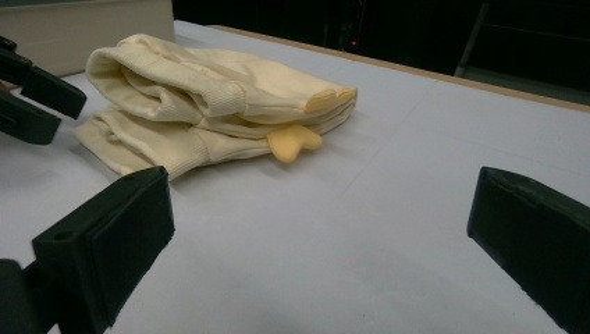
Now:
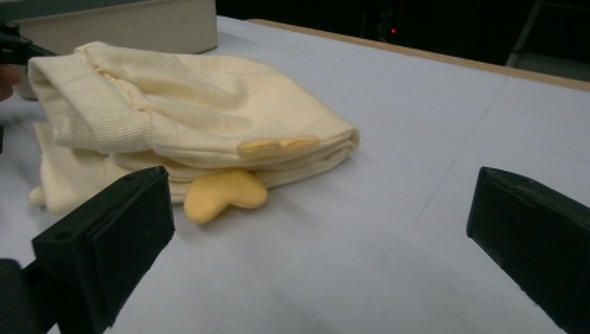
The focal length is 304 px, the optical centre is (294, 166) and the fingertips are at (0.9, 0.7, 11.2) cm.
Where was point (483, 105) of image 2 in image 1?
[413, 102]
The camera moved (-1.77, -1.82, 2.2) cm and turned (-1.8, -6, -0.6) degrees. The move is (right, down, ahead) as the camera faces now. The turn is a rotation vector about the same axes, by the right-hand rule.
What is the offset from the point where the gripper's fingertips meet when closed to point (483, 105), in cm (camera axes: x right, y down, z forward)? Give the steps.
Match in image 1: (413, 102)
Lens distortion: small
Corrected for the turn = (413, 102) rotated by (1.8, 6, 0.6) degrees = (453, 90)
Disparity in x = 453 - 483 = -30 px
Pixels from centre = 453 - 294 = 159 px
Depth = (focal length * move right - pixels from centre * move ahead) / disparity = (304 * (-1.77) - 159 * 2.2) / (-30) = (-538.08 - 349.8) / (-30) = -887.88 / (-30) = 29.6 cm
Right of the camera: about 18.6 cm
Down from the camera: about -6.1 cm
Offset = (right, down, depth) - fingertips = (18.6, -6.1, 29.6) - (0.9, 0.7, 11.2) = (17.7, -6.8, 18.4) cm
Is that point where the fingertips would close? no
